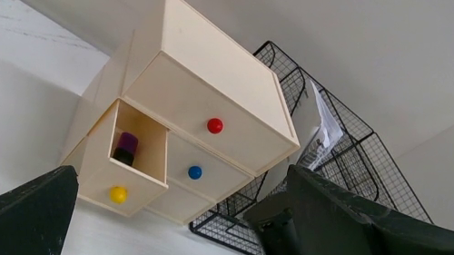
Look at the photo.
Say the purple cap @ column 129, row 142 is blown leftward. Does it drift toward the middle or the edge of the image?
the edge
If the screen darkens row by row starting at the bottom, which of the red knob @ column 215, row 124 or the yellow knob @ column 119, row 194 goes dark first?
the yellow knob
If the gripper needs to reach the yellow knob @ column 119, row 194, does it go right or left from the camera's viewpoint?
left
